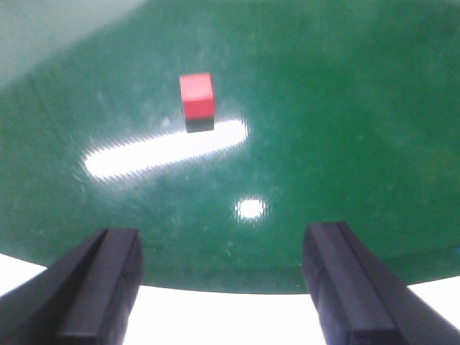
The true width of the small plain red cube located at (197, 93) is 3 cm.
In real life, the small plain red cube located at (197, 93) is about 5 cm long.
